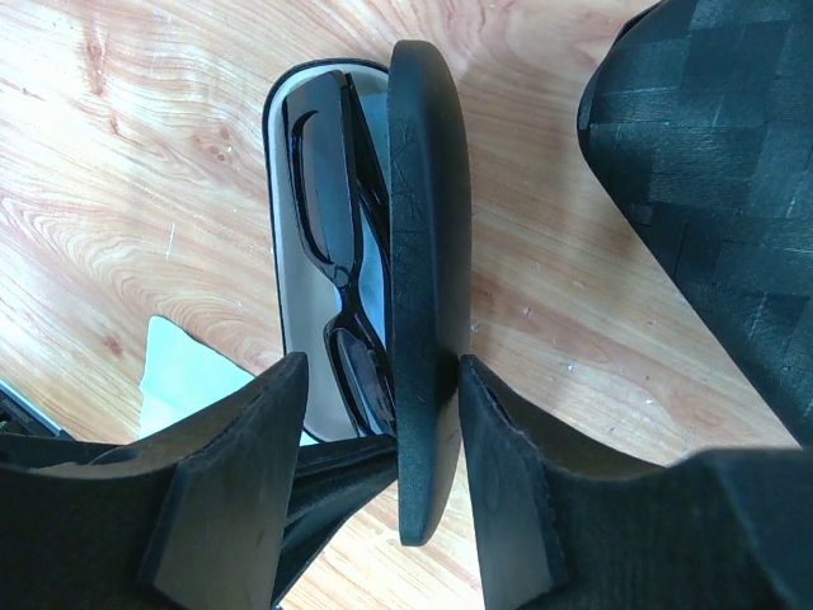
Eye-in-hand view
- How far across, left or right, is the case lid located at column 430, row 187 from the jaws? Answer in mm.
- 13 mm to the right to line up with the case lid located at column 430, row 187.
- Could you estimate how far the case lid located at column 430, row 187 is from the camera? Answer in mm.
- 117 mm.
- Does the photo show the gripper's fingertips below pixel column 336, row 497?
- No.
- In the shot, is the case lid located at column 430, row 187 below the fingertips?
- No.
